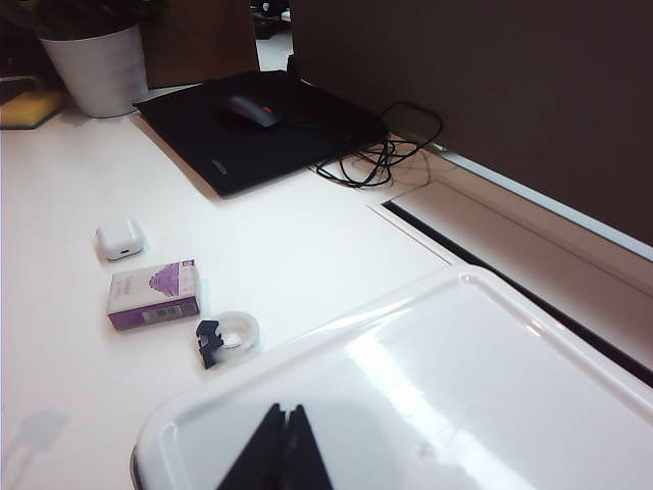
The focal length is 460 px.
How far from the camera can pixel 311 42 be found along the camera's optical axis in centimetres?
81.3

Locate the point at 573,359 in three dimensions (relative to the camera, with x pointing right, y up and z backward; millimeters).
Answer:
(202, -97, -391)

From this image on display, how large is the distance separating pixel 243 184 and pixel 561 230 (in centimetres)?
40.9

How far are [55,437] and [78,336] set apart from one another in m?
0.111

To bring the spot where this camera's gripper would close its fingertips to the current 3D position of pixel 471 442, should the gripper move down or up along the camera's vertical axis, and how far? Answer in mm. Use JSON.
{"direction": "down", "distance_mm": 106}

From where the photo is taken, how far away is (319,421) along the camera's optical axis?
0.356 metres

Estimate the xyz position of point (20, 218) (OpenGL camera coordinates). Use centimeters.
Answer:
(-42.2, 3.3, -63.1)

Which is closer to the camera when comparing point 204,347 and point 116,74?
point 204,347

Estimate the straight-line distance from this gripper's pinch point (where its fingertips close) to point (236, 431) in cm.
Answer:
27.6

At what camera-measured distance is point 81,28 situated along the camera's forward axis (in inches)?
32.37

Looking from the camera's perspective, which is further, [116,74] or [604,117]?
[116,74]

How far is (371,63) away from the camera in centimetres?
68.7

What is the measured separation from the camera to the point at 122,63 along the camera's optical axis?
2.815 feet

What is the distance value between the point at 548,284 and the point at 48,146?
0.848m

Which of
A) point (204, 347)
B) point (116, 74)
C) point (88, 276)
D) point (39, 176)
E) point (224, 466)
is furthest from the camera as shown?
point (116, 74)

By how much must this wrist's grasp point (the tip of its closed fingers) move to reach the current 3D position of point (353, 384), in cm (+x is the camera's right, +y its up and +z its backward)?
(2.6, -7.9, -28.7)

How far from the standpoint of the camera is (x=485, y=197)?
24.36 inches

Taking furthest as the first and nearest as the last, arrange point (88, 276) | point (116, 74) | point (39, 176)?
point (116, 74)
point (39, 176)
point (88, 276)

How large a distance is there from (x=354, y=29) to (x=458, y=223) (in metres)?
0.337

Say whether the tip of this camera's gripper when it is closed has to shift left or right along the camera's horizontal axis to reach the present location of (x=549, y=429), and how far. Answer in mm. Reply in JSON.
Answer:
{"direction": "right", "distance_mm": 168}

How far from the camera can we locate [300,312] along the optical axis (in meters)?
0.458

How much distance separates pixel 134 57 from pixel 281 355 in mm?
730

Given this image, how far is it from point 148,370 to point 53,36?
695 millimetres

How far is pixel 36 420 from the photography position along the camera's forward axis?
369mm

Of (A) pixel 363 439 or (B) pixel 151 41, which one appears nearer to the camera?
(A) pixel 363 439

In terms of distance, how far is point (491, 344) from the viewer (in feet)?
1.345

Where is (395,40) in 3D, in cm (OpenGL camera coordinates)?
(8.4, 27.0, -62.0)
